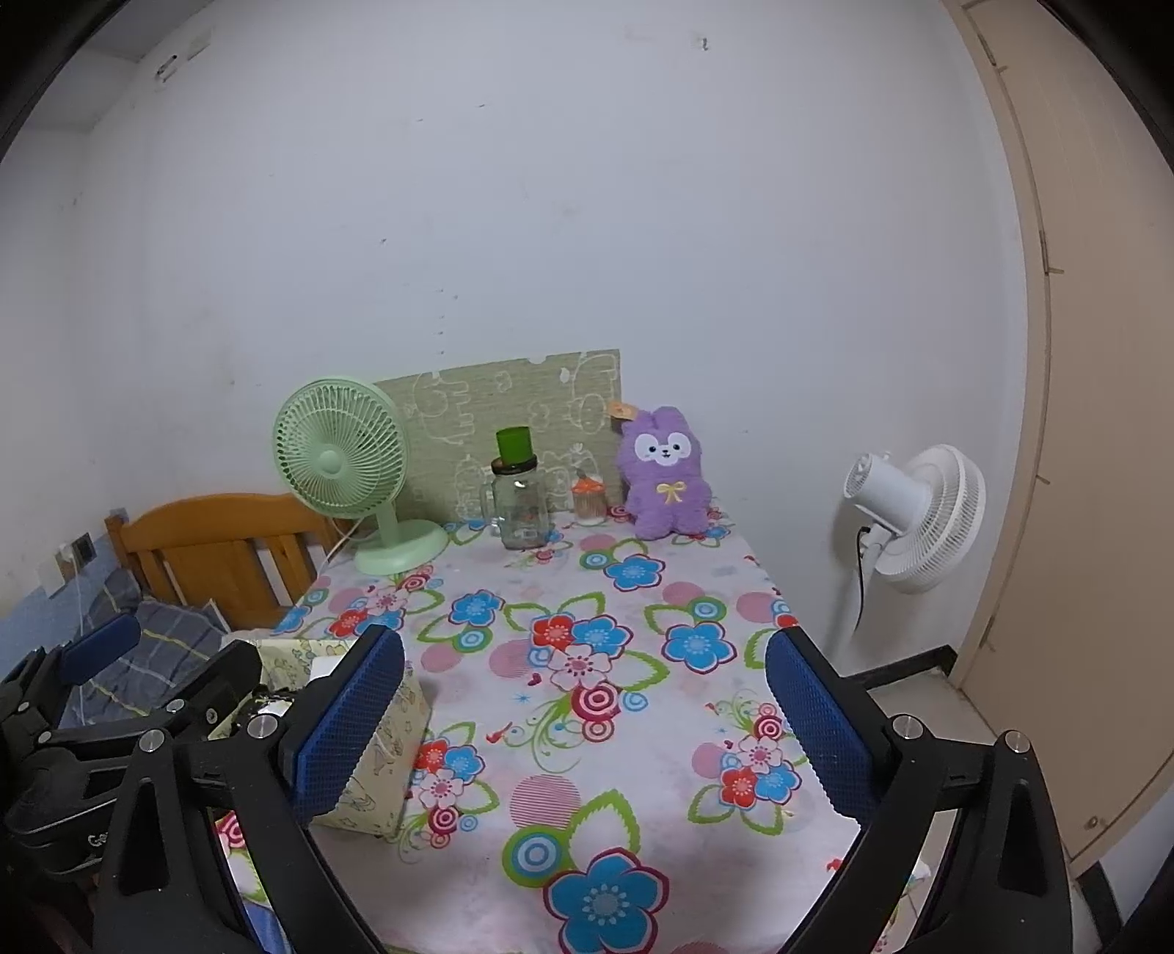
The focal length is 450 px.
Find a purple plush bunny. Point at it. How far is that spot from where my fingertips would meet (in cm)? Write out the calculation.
Where the fingertips would meet: at (586, 627), depth ≈ 12.9 cm
Purple plush bunny: at (664, 473), depth ≈ 69.3 cm
Forward = object depth − fingertip depth = 69.3 − 12.9 = 56.4 cm
Right of the fingertips ≈ 12.5 cm
Down from the fingertips ≈ -8.2 cm
Total distance = √(forward² + right² + down²) = √(56.4² + 12.5² + (-8.2)²) = 58.3 cm
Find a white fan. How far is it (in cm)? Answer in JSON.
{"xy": [920, 517], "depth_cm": 63.9}
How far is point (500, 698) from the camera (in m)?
0.424
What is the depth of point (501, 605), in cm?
57.8
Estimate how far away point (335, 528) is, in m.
0.807
